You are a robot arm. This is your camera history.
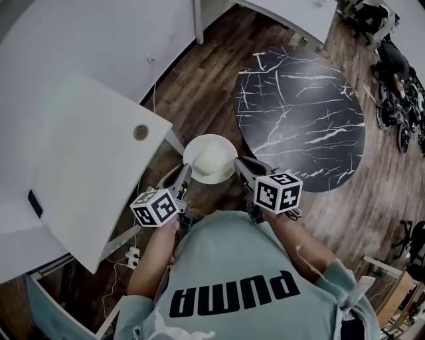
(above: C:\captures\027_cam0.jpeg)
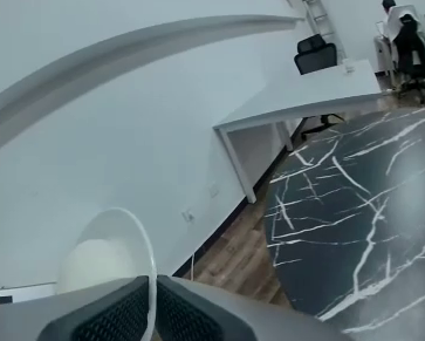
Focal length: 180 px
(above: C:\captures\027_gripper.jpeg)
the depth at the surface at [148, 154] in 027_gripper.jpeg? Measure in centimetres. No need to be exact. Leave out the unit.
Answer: 96
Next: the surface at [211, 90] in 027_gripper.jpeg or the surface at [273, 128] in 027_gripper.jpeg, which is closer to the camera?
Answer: surface at [211, 90] in 027_gripper.jpeg
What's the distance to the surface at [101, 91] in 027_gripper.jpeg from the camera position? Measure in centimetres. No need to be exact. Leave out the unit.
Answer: 77
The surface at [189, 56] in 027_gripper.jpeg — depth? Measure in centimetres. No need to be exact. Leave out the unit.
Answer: 118
